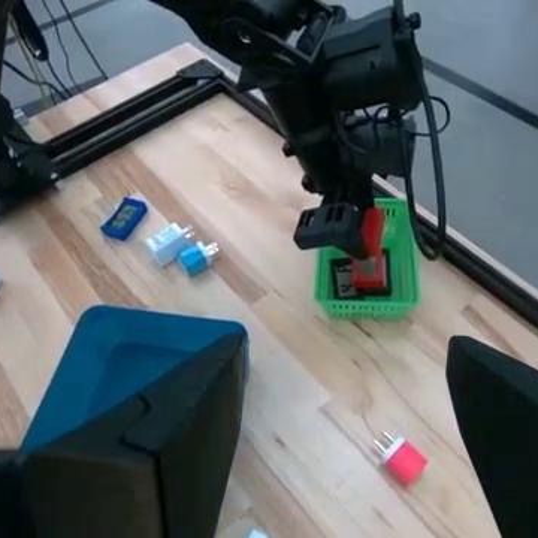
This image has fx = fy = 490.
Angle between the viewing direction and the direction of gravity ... 35°
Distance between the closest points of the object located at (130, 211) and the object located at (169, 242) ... 6.1 cm
